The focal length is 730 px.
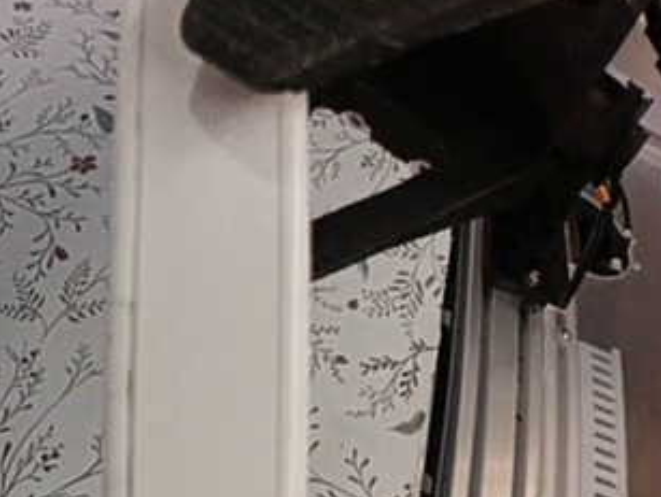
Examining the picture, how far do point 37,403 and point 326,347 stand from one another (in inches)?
6.66

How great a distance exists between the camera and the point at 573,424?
1.483 feet

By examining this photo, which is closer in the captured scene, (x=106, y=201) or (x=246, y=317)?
(x=246, y=317)

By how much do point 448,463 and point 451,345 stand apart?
91 millimetres

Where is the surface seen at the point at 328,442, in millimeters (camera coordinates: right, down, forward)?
(0, 104, 389)

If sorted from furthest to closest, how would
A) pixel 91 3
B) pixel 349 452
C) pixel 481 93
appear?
pixel 91 3, pixel 349 452, pixel 481 93

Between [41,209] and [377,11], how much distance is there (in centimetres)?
39.5

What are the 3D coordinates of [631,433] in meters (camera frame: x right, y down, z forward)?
(0.209, 0.118, 0.465)

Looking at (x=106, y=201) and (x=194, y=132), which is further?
(x=106, y=201)

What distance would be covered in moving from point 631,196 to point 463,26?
0.628m

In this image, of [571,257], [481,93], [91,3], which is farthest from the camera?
[91,3]

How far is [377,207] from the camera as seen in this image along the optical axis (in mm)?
152

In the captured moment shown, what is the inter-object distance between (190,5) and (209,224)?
26mm

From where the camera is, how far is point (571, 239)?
1.861 feet

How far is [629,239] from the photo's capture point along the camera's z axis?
600 mm

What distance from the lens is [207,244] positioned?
0.084m

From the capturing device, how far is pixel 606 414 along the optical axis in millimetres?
469

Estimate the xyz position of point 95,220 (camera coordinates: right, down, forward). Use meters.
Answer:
(-0.144, -0.019, 0.438)

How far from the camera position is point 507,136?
16.7 centimetres

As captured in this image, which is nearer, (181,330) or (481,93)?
(181,330)

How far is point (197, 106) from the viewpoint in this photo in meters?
0.088

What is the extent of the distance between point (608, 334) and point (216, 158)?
49.1 cm

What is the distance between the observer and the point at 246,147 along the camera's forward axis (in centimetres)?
8.7
